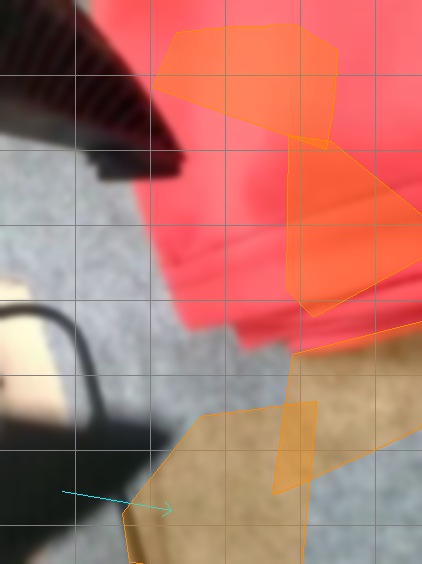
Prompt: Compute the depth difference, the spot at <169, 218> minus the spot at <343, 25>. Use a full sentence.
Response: The spot at <169, 218> sits deeper in the scene than the spot at <343, 25>, by 3.7 centimeters.

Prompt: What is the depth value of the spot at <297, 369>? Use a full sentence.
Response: The spot at <297, 369> lies at roughly 16.8 centimeters from the camera.

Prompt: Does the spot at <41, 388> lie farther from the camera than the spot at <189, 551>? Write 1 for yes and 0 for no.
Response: 1

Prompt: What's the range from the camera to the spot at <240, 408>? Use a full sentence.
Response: As far as I can tell, the spot at <240, 408> is 18.0 centimeters from the camera.

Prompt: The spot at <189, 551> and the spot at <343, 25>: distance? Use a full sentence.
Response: The real-world distance between the spot at <189, 551> and the spot at <343, 25> is approximately 15.8 centimeters.

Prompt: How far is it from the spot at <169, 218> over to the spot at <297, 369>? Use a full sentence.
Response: The Euclidean distance from the spot at <169, 218> to the spot at <297, 369> measures 5.8 centimeters.

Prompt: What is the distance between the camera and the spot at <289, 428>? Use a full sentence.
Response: The z-distance from the camera to the spot at <289, 428> is 17.1 centimeters.

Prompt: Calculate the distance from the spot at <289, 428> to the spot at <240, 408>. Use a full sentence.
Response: The 3D distance between the spot at <289, 428> and the spot at <240, 408> comes to 1.6 centimeters.

